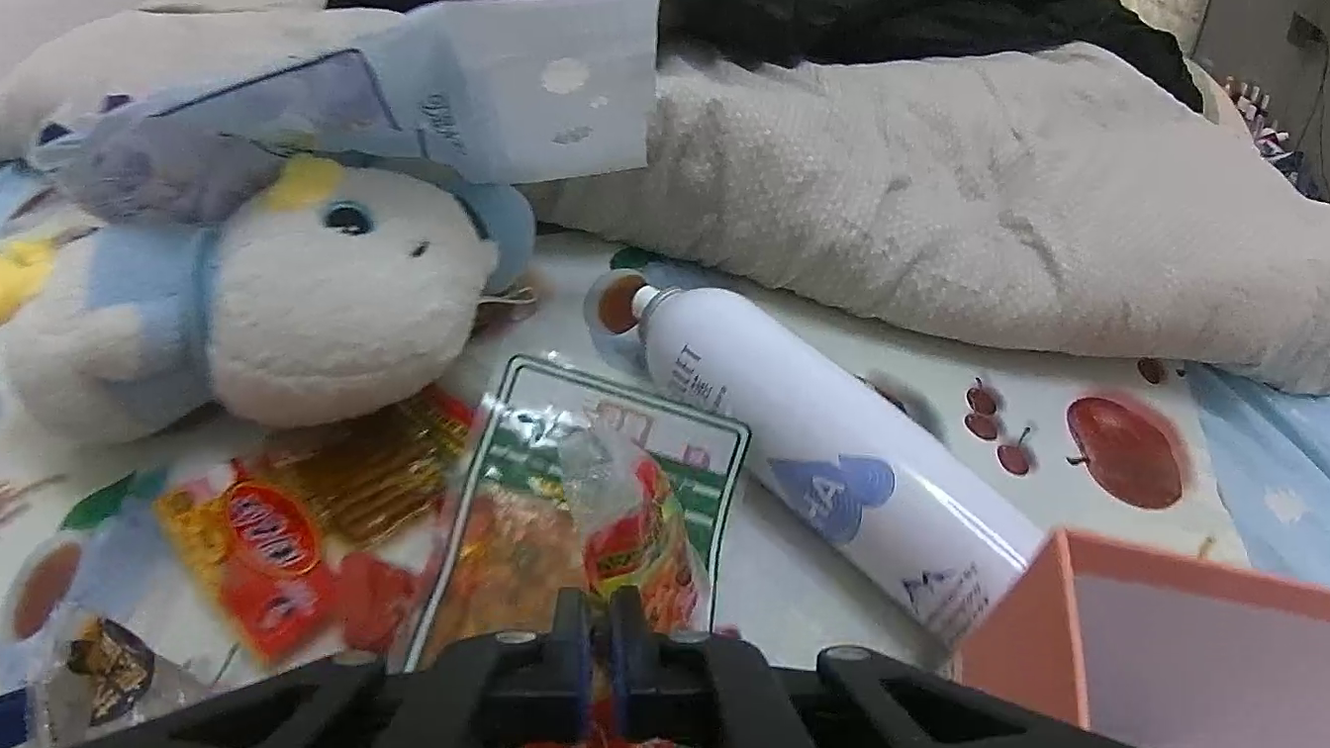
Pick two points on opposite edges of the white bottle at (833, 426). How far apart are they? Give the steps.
Physical size ≈ 5.6 cm
Edges: (776, 492), (868, 386)
Apparent size = √((868 - 776)² + (492 - 386)²) = 140 px
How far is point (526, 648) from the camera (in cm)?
9.8
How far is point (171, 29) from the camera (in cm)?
50.2
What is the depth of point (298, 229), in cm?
26.5
